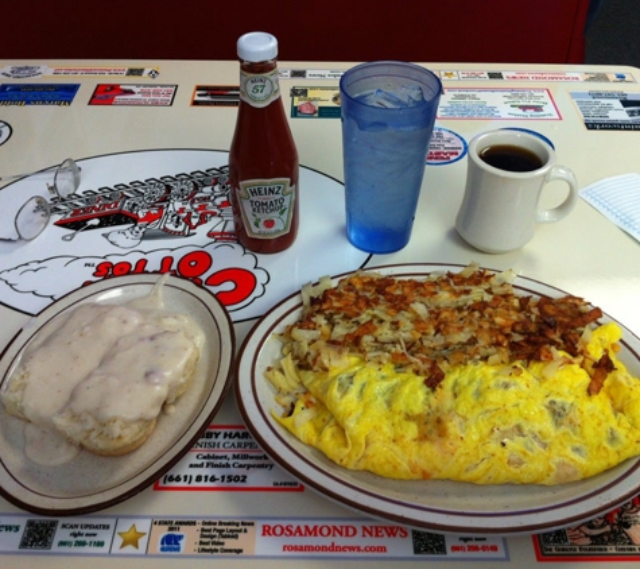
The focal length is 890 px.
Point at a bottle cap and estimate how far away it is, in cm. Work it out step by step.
Pixel: (256, 47)
Edges: (237, 47), (276, 46)
Apparent size = sqrt((276 - 237)^2 + (47 - 46)^2) = 39 px
True size ≈ 3.0 cm
Depth = focal length * true size / apparent size = 890 * 3.0 / 39 = 68.5 cm
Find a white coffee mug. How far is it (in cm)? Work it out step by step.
Pixel: (509, 190)
Edges: (480, 250), (536, 135)
Apparent size = sqrt((536 - 480)^2 + (250 - 135)^2) = 128 px
True size ≈ 11.3 cm
Depth = focal length * true size / apparent size = 890 * 11.3 / 128 = 78.6 cm
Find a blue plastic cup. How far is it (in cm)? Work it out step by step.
Pixel: (386, 148)
Edges: (376, 252), (394, 61)
Apparent size = sqrt((394 - 376)^2 + (252 - 61)^2) = 192 px
True size ≈ 16.7 cm
Depth = focal length * true size / apparent size = 890 * 16.7 / 192 = 77.4 cm
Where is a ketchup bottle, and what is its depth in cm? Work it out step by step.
Pixel: (262, 154)
Edges: (256, 33), (267, 251)
Apparent size = sqrt((267 - 256)^2 + (251 - 33)^2) = 218 px
True size ≈ 18.6 cm
Depth = focal length * true size / apparent size = 890 * 18.6 / 218 = 75.9 cm
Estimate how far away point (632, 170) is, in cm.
91.8
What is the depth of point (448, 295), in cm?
71.7
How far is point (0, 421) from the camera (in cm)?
66.6
